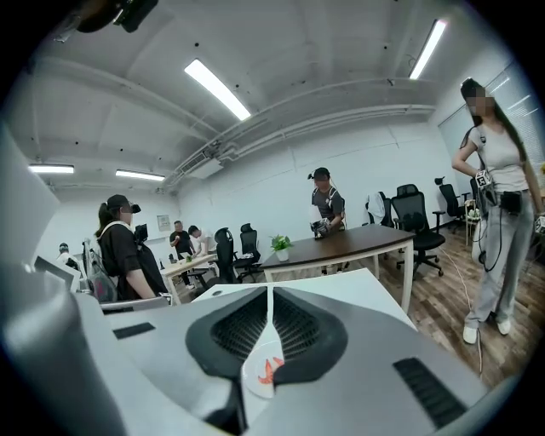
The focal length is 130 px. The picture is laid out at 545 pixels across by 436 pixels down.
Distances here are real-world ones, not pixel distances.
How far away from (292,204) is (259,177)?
1037mm

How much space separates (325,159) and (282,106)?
1.406 meters

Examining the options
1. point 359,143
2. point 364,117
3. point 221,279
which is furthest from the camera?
point 359,143

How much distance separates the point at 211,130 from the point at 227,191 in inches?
60.14

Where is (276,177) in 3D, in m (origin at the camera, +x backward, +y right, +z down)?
(-2.825, 0.083, -1.029)

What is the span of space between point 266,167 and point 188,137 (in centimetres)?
192.0

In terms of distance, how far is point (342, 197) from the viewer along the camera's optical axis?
2.404 meters

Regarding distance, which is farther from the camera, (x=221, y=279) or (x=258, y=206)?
(x=258, y=206)

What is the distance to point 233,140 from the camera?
2.500 m

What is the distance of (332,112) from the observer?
2.200 metres

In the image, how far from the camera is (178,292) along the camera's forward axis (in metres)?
2.299

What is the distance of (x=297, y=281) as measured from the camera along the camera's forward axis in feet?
1.970

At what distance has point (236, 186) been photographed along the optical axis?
10.424 feet

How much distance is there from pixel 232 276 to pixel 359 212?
2566 mm

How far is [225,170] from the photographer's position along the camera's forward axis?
326.6 cm

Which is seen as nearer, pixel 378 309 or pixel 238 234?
pixel 378 309

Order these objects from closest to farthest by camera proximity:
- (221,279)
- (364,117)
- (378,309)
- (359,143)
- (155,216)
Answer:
(378,309)
(221,279)
(364,117)
(359,143)
(155,216)

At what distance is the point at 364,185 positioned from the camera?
2230mm

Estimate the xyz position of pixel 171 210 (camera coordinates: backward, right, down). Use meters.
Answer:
(-3.635, -3.358, -0.405)

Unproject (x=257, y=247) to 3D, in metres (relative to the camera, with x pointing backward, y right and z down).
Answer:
(-3.103, -0.368, 0.600)

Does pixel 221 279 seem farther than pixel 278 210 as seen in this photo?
No

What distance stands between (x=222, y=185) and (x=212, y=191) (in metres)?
0.401

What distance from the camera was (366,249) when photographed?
2.385 feet
